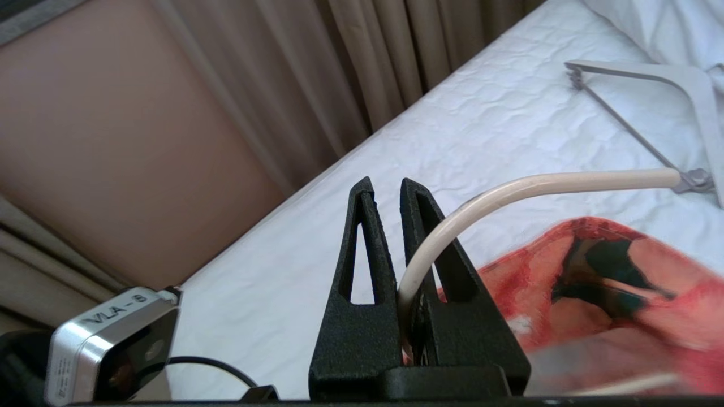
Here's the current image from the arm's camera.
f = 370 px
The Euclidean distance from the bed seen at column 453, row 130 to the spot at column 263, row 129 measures 90 centimetres.
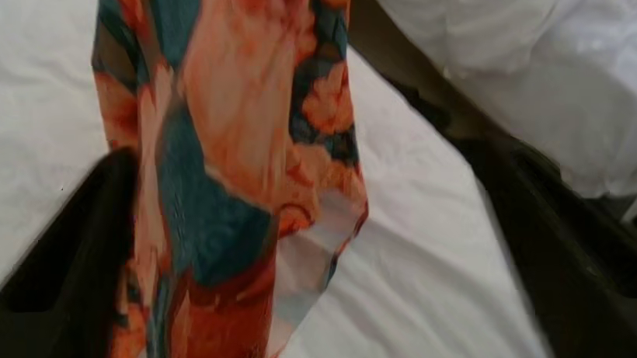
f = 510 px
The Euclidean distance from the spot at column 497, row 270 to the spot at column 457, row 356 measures 12 centimetres.
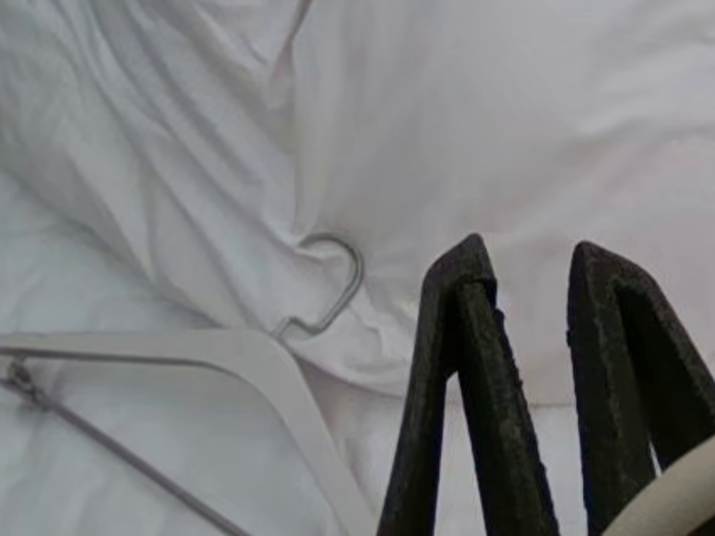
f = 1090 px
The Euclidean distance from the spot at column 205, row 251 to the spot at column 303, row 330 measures 11 centimetres.
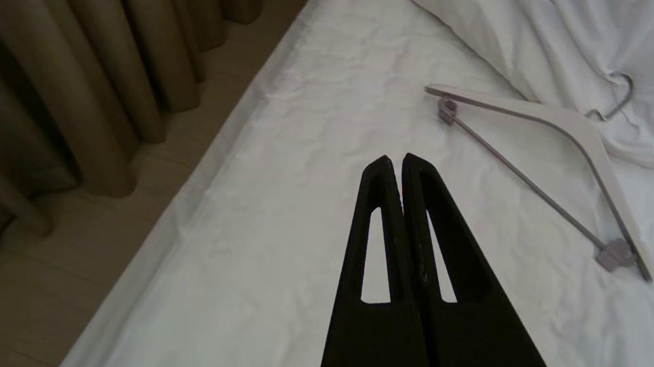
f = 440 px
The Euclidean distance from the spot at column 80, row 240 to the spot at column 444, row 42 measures 109 centimetres.
